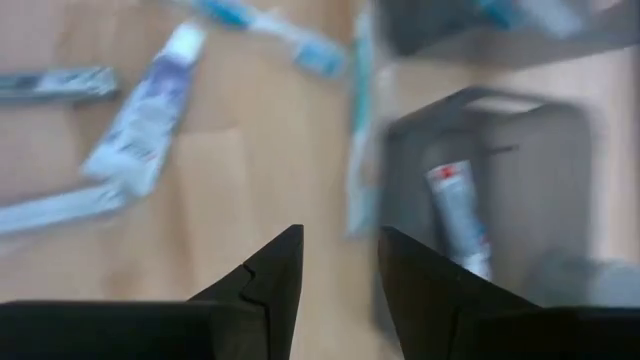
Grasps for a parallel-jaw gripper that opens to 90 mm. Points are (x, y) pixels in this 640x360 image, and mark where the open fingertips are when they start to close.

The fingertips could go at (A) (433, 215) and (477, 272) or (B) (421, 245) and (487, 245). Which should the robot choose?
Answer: B

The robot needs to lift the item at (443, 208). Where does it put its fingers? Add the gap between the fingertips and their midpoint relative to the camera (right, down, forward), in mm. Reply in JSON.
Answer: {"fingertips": [[431, 242], [478, 198]], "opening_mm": 62, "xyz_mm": [118, 32, 277]}

